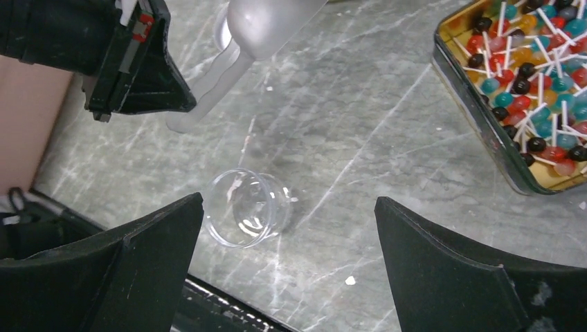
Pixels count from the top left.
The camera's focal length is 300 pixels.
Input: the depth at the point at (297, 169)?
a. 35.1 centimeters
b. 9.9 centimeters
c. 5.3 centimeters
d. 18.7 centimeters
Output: a.
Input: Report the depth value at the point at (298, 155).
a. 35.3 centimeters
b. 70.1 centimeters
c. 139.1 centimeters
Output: a.
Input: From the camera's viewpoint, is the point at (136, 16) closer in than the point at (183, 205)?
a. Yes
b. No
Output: b.
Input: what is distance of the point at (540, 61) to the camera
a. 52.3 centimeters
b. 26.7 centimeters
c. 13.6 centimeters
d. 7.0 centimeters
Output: b.
